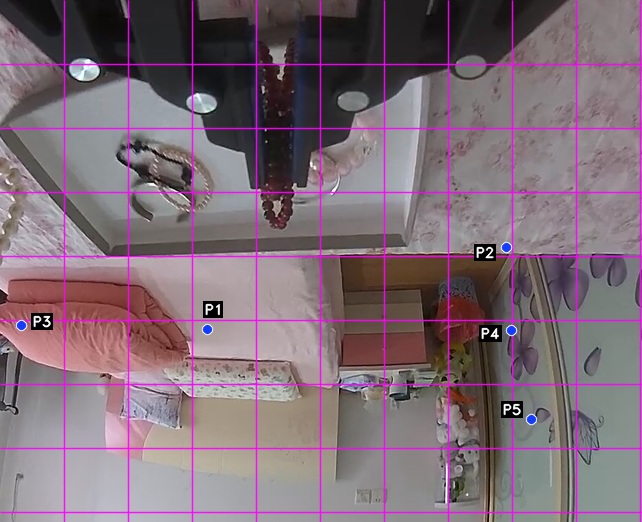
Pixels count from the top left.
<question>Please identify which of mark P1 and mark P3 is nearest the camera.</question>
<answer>mark P3</answer>
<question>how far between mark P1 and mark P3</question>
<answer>approx. 2.5 ft</answer>
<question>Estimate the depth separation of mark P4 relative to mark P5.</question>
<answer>approx. 1.1 ft</answer>
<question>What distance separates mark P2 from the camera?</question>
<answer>approx. 1.3 ft</answer>
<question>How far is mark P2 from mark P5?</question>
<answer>approx. 4.7 ft</answer>
